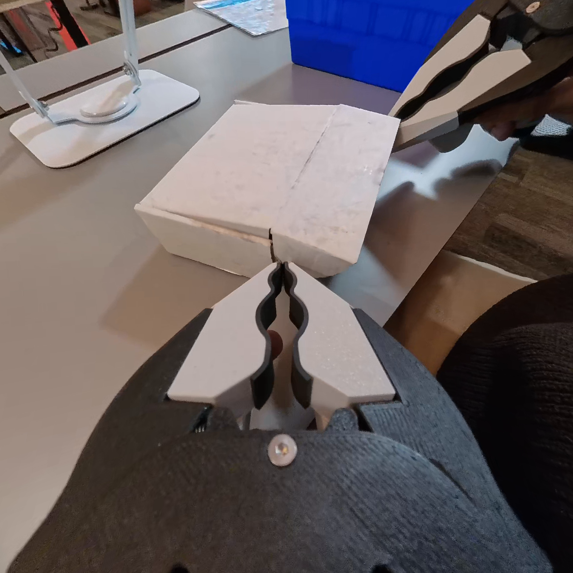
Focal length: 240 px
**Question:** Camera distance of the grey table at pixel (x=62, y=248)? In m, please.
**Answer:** 0.223 m

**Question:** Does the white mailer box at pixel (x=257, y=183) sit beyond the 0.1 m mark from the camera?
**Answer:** Yes

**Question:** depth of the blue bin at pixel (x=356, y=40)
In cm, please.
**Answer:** 31.9 cm

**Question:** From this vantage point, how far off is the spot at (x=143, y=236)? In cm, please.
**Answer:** 22.5 cm

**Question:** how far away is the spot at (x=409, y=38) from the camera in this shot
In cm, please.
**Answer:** 28.5 cm

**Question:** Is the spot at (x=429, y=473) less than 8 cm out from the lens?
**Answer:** Yes

